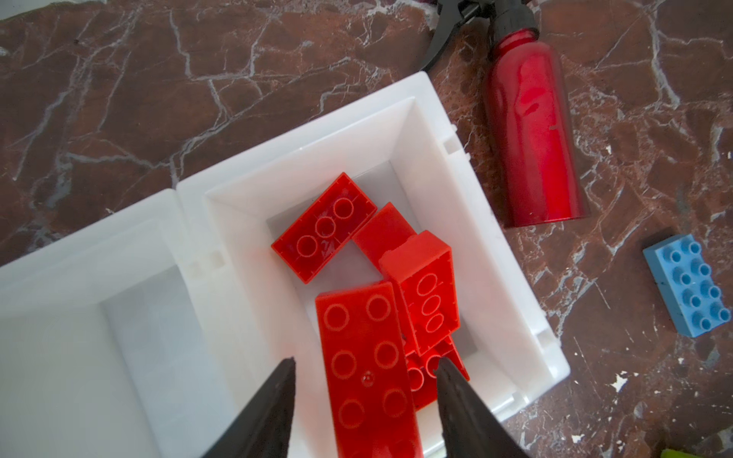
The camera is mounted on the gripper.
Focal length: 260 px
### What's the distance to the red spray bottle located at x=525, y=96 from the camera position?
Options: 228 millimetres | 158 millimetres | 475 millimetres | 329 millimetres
158 millimetres

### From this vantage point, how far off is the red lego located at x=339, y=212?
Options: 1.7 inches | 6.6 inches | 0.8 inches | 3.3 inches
6.6 inches

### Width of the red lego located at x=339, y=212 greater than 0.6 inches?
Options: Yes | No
Yes

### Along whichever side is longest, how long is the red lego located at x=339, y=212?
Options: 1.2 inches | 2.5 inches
2.5 inches

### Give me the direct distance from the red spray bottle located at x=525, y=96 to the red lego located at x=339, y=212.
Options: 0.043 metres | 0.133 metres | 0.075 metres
0.133 metres

